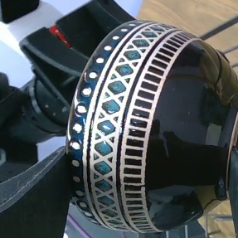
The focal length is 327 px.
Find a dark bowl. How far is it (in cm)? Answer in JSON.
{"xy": [145, 133], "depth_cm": 12.5}
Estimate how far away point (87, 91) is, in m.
0.130
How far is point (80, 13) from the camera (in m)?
0.258
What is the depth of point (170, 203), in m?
0.135
